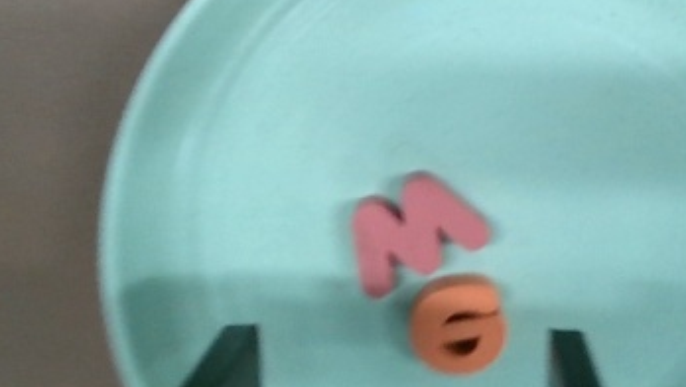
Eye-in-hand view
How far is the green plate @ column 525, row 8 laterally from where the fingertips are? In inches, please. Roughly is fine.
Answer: Looks like 1 in right.
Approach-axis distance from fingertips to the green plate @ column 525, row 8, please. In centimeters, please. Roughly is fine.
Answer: I'd say 3 cm.
